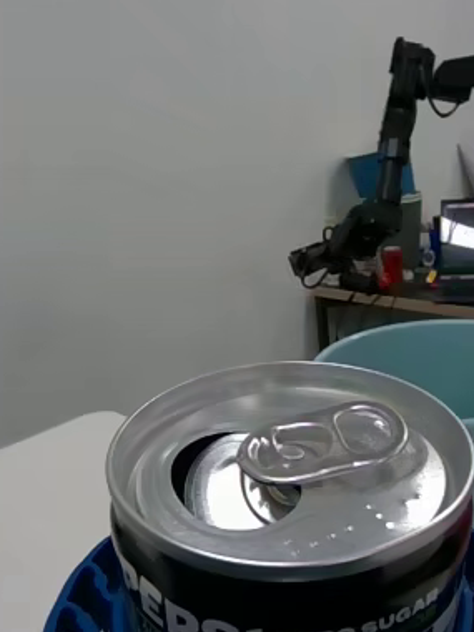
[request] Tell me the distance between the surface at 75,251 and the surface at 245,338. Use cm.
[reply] Approximately 55.9 cm.
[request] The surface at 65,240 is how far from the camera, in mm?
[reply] Approximately 1452 mm.
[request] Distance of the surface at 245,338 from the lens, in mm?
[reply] Approximately 1831 mm.
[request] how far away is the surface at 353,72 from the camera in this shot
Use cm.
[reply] Approximately 199.4 cm.
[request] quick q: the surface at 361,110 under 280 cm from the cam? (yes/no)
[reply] Yes.
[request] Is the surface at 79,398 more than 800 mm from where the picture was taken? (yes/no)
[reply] Yes.
